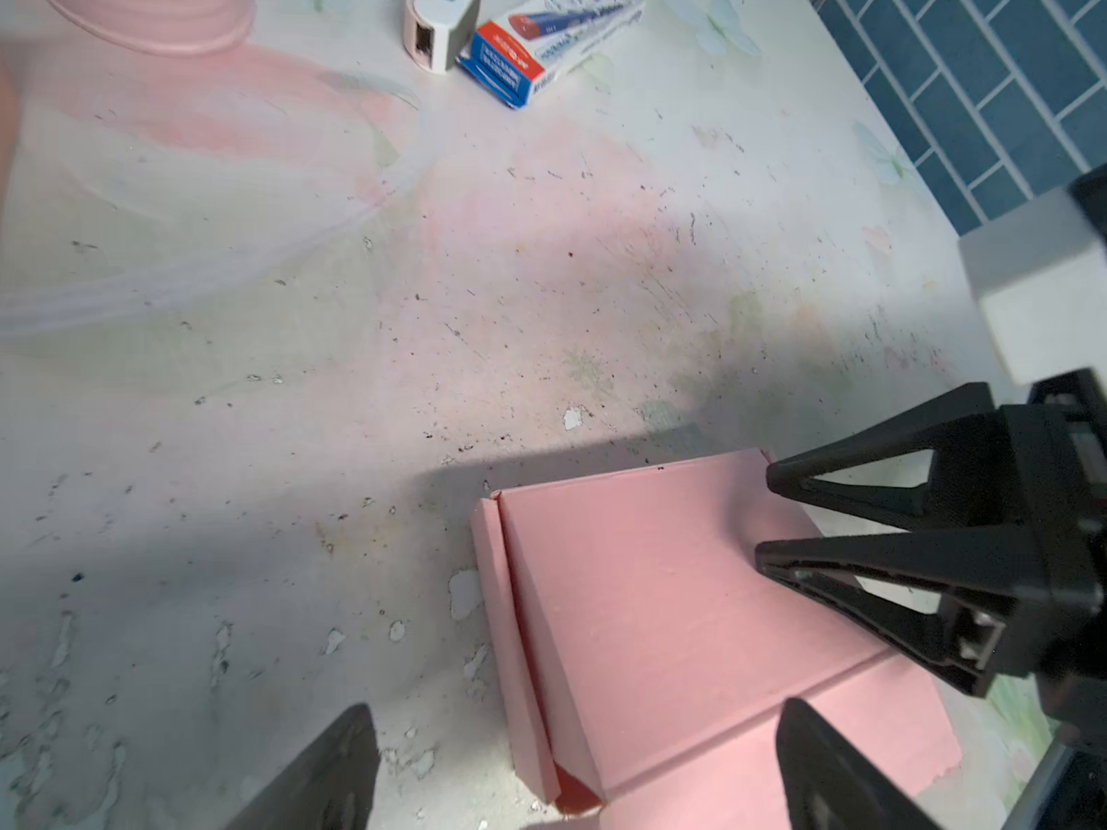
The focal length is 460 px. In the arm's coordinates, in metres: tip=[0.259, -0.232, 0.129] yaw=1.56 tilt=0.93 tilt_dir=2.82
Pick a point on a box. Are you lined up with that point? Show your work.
Box: pixel (532, 44)
Going straight down, the gripper lands at: (457, 695)
Error right in the picture ≈ 0.013 m
Error up in the picture ≈ 0.383 m
Picture right, in the arm's axes = (cos(yaw), sin(yaw)) = (cos(1.56), sin(1.56)) = (0.011, 1.000)
Picture up, in the arm's axes = (-sin(yaw), cos(yaw)) = (-1.000, 0.011)
Move = error right * picture right + error up * picture up = 0.013 * (0.011, 1.000) + 0.383 * (-1.000, 0.011) = (-0.383, 0.017) m
New position = tip + move = (0.259, -0.232) + (-0.383, 0.017) = (-0.124, -0.215) m
Length of the move = sqrt((-0.383)^2 + 0.017^2) = 0.383 m
Lined up (within 0.02 m)? 0.383 >= 0.02, so no
